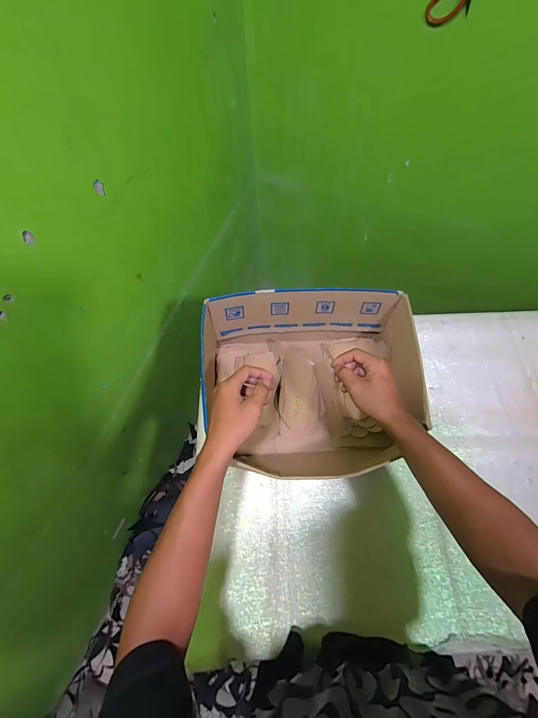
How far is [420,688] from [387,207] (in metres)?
1.161

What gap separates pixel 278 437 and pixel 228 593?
26.6 centimetres

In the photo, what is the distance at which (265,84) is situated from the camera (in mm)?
910

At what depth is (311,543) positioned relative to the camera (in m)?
0.570

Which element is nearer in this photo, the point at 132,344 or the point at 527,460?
the point at 527,460

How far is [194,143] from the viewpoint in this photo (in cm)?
76.6

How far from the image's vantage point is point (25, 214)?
0.465m

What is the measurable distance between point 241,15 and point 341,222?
63.6 centimetres

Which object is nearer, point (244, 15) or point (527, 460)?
point (527, 460)

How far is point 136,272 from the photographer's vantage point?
2.325 feet

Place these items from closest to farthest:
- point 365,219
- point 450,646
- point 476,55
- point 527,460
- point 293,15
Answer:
point 450,646 < point 527,460 < point 476,55 < point 293,15 < point 365,219

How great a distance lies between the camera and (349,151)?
1002 mm

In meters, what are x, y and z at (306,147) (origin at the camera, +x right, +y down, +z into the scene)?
(0.121, -0.673, 1.037)

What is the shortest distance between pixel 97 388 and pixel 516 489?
2.790 feet

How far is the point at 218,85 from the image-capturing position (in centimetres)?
78.0

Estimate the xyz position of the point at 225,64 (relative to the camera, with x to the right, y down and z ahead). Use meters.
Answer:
(-0.104, -0.701, 0.773)

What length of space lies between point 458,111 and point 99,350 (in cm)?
102.7

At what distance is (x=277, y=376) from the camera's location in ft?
2.153

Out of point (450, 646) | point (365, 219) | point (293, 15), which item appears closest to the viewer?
point (450, 646)

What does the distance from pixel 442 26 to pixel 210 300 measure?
77.4 centimetres

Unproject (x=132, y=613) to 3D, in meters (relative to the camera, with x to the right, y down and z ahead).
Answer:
(-0.134, 0.250, 0.320)

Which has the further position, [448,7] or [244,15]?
[244,15]

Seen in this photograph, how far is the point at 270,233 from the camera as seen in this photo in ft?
4.428
